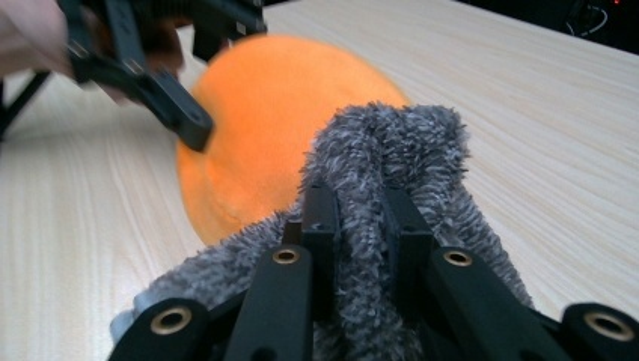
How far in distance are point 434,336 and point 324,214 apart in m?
0.035

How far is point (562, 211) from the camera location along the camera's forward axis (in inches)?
8.31

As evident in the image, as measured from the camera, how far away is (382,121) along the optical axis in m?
0.104

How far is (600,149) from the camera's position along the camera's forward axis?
25.2 centimetres

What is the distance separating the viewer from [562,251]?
0.623 ft

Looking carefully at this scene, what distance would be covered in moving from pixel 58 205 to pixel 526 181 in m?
0.338

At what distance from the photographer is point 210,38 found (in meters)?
0.204

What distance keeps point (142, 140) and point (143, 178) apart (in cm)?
5.2

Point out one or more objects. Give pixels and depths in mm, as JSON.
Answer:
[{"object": "cloth", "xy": [407, 142], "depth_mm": 102}, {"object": "plush", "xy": [279, 128], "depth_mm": 141}]

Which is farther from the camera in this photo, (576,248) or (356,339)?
(576,248)

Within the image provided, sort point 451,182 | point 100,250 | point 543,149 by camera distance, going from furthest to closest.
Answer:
point 543,149, point 100,250, point 451,182

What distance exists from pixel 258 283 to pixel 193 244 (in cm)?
16.1

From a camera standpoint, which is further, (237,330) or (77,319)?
(77,319)

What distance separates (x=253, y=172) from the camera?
0.143 metres

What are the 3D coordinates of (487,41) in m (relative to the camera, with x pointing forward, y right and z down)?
(0.403, 0.208, -0.172)

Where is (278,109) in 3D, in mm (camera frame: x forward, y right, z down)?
(146, -18, -32)

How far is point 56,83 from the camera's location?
0.374m

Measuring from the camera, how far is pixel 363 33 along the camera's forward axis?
43.4 cm
